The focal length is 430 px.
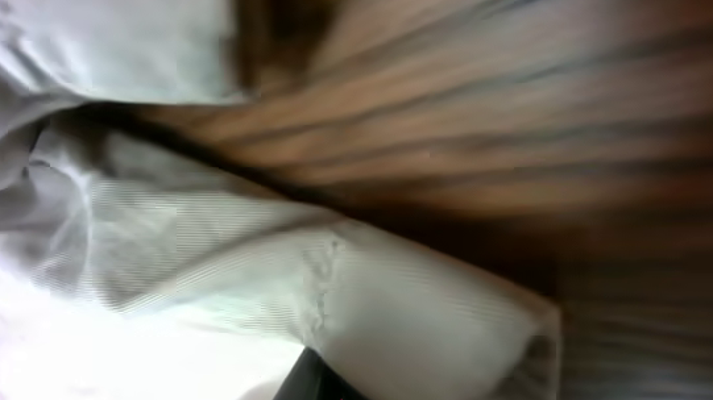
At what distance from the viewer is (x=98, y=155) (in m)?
0.107

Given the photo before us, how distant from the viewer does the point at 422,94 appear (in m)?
0.064

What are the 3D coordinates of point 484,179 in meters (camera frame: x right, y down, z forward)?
(0.019, -0.003, 0.065)

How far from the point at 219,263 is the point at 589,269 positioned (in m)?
0.071

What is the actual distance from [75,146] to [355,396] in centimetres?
9.7

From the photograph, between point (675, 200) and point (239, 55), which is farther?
point (239, 55)

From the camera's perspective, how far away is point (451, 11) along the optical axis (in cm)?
5.7

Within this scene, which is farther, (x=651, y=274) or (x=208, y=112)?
(x=208, y=112)

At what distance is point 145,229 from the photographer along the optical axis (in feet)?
0.338

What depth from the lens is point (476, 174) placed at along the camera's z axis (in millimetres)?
65

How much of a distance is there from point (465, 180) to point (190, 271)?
0.067 meters

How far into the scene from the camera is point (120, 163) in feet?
0.342

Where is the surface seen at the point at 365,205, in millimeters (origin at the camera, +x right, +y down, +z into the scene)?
(2, 1, 78)

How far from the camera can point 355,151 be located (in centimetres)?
7.4

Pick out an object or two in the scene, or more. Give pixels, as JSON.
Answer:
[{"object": "shorts", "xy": [123, 287]}]

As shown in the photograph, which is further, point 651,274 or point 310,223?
point 310,223

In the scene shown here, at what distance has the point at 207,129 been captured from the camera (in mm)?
91
